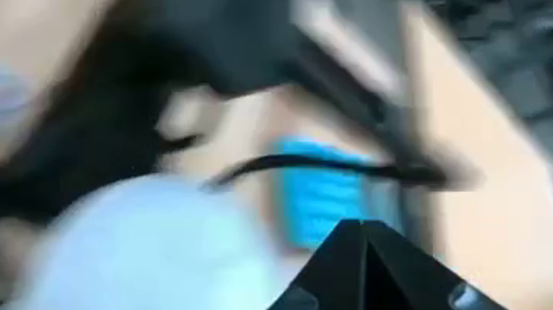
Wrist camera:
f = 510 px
### If you measured from the camera, would the point at (394, 282) or the point at (452, 240) be closer?
the point at (394, 282)

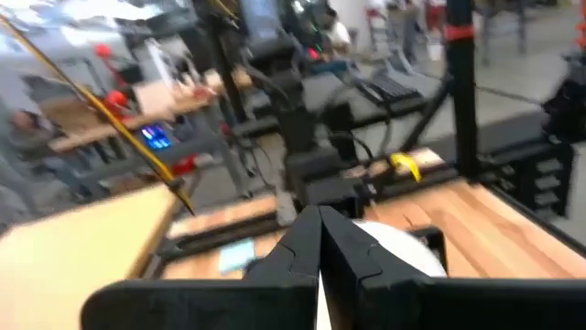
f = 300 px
### If you measured from the camera, would the point at (244, 103) or the point at (190, 139) be closer?
the point at (244, 103)

